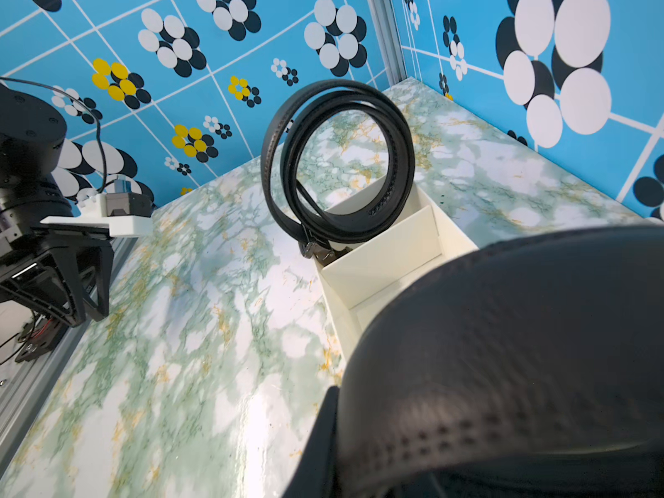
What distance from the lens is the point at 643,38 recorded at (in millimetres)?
177

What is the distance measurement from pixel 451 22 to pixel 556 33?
20.7 centimetres

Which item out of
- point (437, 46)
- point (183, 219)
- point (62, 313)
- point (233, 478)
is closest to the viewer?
point (233, 478)

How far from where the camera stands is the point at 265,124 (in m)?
0.729

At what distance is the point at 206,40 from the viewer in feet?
2.005

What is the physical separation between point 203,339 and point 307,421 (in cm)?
17.5

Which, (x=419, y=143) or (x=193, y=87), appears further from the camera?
(x=193, y=87)

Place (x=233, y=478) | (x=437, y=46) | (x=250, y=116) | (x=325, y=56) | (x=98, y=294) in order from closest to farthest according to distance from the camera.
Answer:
1. (x=233, y=478)
2. (x=98, y=294)
3. (x=437, y=46)
4. (x=325, y=56)
5. (x=250, y=116)

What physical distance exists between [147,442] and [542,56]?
0.532 meters

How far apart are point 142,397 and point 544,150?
1.721 feet

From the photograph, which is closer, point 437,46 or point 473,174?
point 473,174

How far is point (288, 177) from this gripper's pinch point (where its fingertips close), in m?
0.195

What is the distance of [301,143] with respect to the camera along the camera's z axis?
0.241m

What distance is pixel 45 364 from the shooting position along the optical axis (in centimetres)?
45.4

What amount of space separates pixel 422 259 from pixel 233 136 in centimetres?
63.8

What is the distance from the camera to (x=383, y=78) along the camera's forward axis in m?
0.680

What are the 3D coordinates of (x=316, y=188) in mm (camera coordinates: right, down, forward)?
(-22, -94, 465)

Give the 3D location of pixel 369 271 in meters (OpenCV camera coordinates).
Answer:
(0.040, 0.021, 0.279)

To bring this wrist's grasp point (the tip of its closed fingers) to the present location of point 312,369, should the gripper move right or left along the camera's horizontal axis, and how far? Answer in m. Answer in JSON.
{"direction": "left", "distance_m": 0.026}

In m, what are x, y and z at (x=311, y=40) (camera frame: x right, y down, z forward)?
(-0.043, -0.443, 0.630)

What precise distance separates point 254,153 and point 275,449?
68.7cm

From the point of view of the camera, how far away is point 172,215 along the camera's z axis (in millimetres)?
628

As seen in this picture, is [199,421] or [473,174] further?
[473,174]

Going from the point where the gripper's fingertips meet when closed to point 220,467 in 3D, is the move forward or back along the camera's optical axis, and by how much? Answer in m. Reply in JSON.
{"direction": "forward", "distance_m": 0.146}

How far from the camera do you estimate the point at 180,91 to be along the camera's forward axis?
26.22 inches

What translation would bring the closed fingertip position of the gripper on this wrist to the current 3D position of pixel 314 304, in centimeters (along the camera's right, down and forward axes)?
(-2.7, 0.7, 21.1)

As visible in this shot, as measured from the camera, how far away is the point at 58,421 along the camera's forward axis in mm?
355
